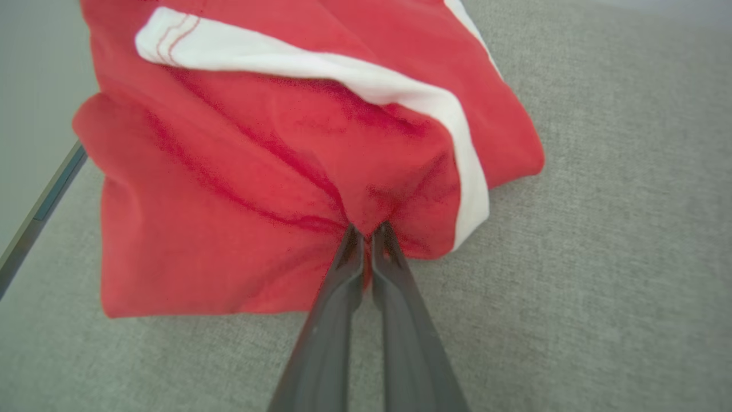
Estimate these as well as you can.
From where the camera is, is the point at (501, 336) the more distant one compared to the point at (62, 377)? no
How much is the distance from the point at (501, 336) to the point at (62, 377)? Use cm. 18.8
